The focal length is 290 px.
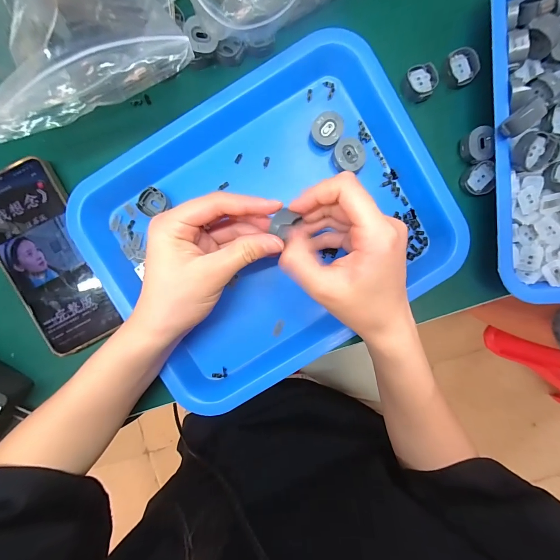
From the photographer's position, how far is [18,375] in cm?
27.1

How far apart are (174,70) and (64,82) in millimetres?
85

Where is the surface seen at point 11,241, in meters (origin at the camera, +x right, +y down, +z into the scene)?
(-0.233, -0.033, 0.255)

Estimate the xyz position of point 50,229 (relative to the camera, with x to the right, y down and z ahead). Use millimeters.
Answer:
(-200, -44, 257)

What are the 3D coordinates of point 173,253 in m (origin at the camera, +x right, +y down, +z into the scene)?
(-0.069, -0.017, 0.189)

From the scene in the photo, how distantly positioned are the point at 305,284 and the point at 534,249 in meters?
0.208

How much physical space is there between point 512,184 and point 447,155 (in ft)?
0.198

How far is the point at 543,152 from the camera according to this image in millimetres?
234

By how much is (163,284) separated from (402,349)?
17.0 cm

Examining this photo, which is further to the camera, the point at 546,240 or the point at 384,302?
the point at 546,240

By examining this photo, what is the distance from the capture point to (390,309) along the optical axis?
198 mm

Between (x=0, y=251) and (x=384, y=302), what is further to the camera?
(x=0, y=251)

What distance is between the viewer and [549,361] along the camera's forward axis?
0.832 meters

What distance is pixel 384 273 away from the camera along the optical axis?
182 mm

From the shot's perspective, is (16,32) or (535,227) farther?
(535,227)

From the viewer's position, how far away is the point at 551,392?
3.412ft

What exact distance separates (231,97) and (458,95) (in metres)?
0.206

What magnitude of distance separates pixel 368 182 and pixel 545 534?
30.9 cm

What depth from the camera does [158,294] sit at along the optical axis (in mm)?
190

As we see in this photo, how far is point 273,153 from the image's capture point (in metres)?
0.263

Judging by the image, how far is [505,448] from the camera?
1.008 meters
